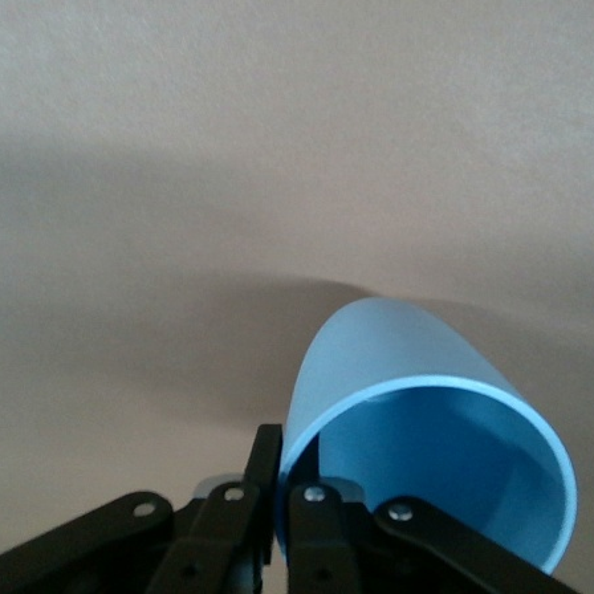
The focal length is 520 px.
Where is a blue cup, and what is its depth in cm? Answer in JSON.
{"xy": [414, 418], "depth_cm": 22.9}
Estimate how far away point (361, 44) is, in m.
0.215
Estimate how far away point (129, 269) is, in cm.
24.7
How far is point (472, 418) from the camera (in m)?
0.198
